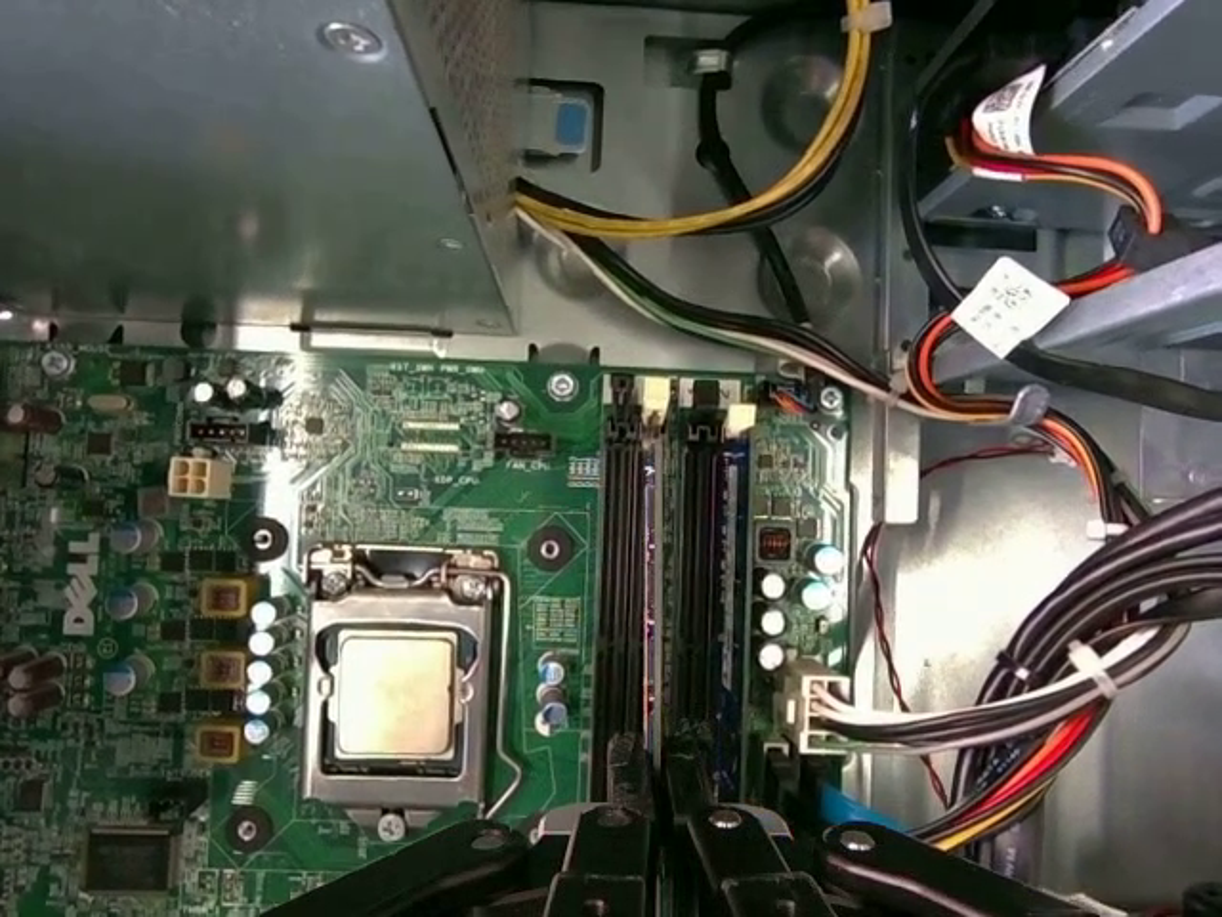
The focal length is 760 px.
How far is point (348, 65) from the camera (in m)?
0.079
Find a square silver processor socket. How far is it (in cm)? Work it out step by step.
Position in the image: (392, 705)
Endpoints: (394, 631), (394, 757)
Size in pixels = 757 - 631 = 126 px
Physical size ≈ 3.2 cm
Depth = focal length * physical size / size in pixels = 760 * 3.2 / 126 = 19.3 cm
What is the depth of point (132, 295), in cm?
18.0
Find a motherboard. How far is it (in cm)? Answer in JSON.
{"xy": [337, 606], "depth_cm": 19.3}
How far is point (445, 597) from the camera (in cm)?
19.5
